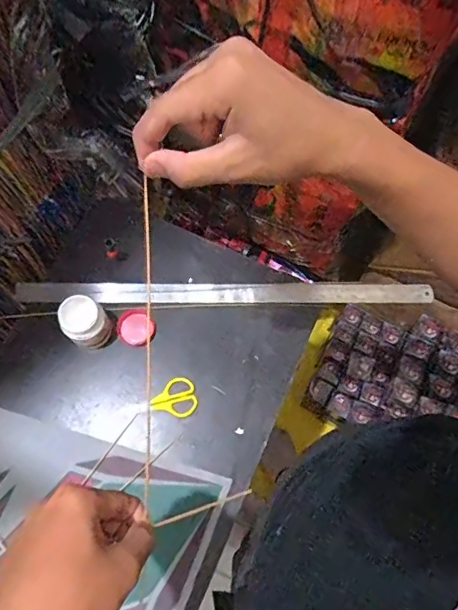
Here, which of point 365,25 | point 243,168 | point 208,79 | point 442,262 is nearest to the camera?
point 208,79

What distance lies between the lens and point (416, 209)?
1.072ft

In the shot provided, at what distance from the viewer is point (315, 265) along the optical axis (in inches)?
41.74

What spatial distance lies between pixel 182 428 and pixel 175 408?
29 millimetres

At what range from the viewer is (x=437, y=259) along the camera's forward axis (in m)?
0.35

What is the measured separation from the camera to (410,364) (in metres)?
1.16

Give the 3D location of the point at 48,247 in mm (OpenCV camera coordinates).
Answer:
(-316, -101, 819)

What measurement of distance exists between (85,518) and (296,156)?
26.3cm

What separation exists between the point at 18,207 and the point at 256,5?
45.2cm

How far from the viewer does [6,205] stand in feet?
2.31

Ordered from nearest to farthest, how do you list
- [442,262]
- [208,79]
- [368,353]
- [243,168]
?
[208,79] < [243,168] < [442,262] < [368,353]

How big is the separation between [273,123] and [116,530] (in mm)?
315

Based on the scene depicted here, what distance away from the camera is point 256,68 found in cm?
26.5

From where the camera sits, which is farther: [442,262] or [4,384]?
[4,384]

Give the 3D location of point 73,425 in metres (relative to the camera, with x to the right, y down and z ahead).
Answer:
(-0.213, 0.165, 0.640)

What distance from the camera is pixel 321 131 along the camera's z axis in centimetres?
28.5

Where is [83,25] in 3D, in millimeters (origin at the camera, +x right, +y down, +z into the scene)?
(-238, -457, 763)

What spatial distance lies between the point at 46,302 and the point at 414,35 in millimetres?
568

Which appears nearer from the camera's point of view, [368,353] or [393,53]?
[393,53]

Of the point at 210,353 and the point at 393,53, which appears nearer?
the point at 393,53

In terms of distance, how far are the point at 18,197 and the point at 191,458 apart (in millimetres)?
471

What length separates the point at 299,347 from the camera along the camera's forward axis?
0.68 m

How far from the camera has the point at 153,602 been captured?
56.5cm
